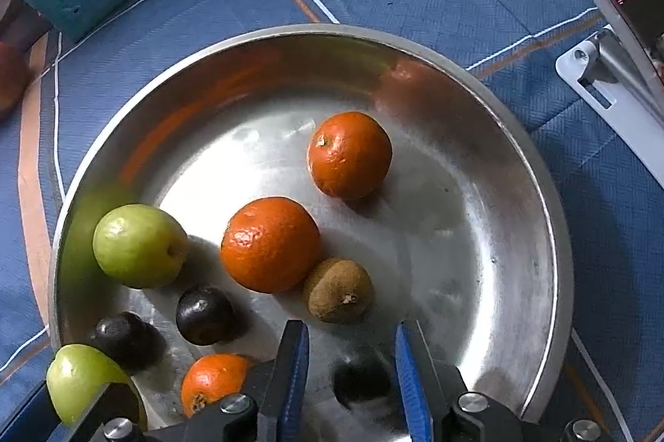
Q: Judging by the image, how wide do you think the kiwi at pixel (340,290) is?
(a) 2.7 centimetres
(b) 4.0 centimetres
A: a
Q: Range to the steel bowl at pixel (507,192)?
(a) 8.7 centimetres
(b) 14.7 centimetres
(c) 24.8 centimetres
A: b
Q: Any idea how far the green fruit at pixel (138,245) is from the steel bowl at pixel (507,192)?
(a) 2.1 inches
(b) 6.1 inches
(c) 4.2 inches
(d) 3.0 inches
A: b
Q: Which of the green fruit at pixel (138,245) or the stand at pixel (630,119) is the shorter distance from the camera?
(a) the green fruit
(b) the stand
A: a
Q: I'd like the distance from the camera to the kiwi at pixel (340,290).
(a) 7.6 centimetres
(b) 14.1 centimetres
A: b
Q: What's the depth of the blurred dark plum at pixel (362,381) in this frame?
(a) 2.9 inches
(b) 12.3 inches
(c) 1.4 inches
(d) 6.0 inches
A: d
